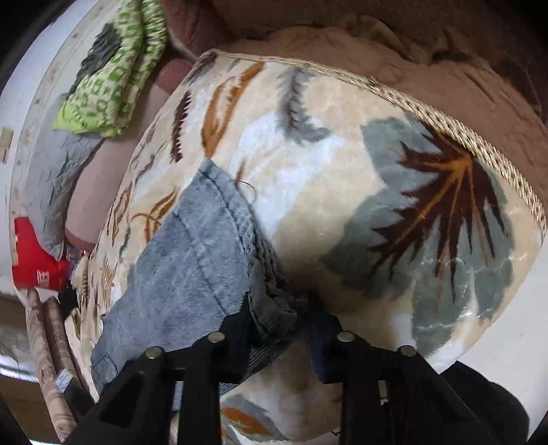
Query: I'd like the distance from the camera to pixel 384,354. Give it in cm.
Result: 6.9 cm.
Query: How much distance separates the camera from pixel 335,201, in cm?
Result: 12.1 cm.
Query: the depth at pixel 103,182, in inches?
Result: 18.9 in.
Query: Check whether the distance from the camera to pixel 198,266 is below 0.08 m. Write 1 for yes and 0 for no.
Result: 0
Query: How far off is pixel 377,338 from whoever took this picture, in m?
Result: 0.096 m.
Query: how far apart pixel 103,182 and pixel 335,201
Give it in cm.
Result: 70.7 cm.
